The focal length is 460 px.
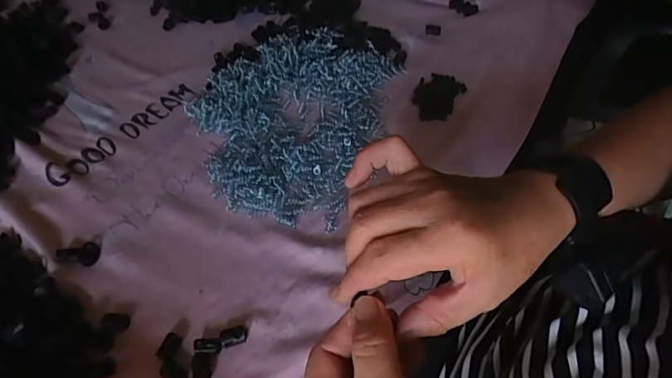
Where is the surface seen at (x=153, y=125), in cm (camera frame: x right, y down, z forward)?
(-21.0, -7.3, 53.5)

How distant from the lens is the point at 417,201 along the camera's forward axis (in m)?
0.267

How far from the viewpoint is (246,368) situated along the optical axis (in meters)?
0.351

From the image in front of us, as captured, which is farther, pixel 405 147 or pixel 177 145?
pixel 177 145

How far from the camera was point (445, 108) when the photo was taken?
1.703ft

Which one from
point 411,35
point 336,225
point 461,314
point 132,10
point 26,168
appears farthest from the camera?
point 132,10

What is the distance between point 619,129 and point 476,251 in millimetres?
167

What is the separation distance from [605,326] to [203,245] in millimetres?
325

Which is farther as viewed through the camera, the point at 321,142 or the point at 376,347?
the point at 321,142

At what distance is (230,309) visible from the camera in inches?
15.03

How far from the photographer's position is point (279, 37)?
58.7cm

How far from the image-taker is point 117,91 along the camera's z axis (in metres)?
0.575

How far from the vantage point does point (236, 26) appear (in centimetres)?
65.3

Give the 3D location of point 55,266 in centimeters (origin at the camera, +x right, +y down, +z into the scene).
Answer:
(-24.9, 6.9, 41.0)

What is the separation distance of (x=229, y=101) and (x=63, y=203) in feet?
0.653

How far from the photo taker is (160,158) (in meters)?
0.498

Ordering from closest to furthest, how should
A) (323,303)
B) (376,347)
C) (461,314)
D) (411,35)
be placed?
(376,347)
(461,314)
(323,303)
(411,35)

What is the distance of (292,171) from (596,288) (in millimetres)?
286

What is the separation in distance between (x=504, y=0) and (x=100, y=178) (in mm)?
560

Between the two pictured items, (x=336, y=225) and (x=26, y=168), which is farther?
(x=26, y=168)

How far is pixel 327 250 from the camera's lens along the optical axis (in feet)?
1.348

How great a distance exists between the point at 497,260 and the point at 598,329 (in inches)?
4.24

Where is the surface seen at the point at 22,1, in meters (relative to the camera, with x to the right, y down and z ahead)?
(-0.496, -0.298, 0.733)
